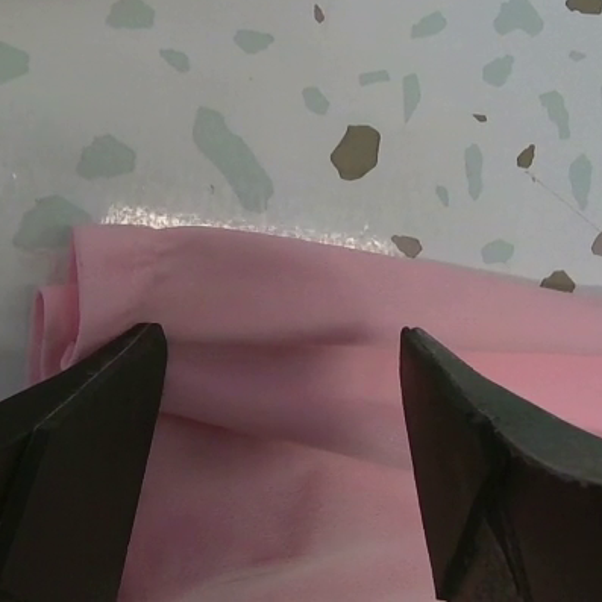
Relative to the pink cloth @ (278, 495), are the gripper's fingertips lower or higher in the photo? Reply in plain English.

In the photo, the gripper's fingertips appear higher than the pink cloth @ (278, 495).

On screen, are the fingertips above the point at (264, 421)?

Yes.

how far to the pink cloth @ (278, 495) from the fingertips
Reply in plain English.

About 47 mm.

